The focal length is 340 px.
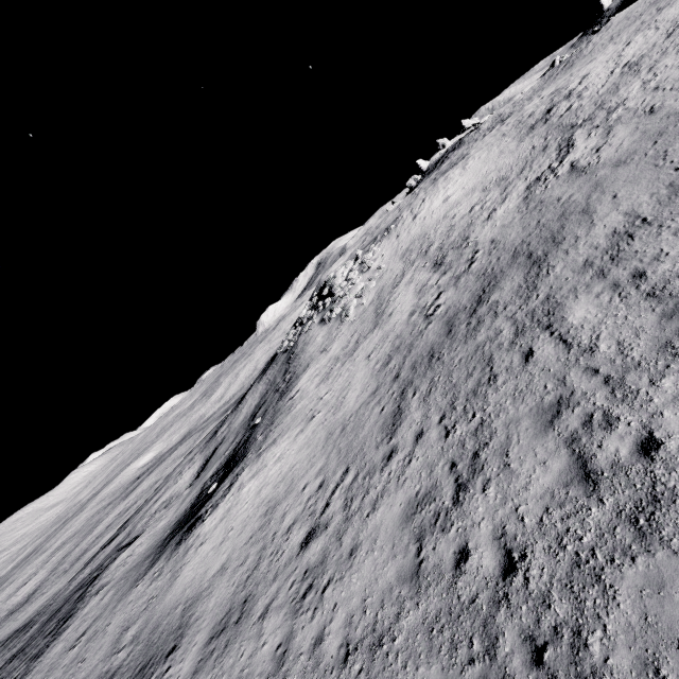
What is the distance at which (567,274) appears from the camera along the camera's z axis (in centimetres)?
1136

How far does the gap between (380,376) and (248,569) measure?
9210 millimetres

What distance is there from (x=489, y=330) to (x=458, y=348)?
1.27 meters

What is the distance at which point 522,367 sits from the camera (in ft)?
32.4

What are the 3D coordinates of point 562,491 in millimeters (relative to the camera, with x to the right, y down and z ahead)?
(4371, 2980, 6645)

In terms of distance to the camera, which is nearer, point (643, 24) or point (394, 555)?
point (394, 555)

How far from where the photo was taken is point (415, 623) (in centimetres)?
678

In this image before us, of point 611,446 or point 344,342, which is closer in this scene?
point 611,446

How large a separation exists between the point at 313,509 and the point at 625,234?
45.2 feet

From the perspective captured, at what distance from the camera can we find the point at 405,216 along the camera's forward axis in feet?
101

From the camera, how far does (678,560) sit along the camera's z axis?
4.83 m

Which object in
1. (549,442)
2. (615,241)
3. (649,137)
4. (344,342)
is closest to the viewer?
(549,442)

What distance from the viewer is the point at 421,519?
856cm

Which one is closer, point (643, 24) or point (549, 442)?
point (549, 442)

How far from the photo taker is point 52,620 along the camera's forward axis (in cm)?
2573

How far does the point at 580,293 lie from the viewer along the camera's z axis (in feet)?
33.7

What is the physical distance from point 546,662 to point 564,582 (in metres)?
1.15

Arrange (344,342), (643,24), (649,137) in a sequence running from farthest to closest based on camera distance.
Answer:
(643,24), (344,342), (649,137)

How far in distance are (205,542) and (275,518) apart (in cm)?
503

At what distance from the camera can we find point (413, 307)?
18906mm

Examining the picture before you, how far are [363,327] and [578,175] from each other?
13.5 m

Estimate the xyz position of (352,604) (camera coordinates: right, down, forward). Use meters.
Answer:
(0.32, 6.32, 8.11)

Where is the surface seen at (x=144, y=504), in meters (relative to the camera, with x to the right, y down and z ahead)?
(-25.52, 21.62, 44.50)
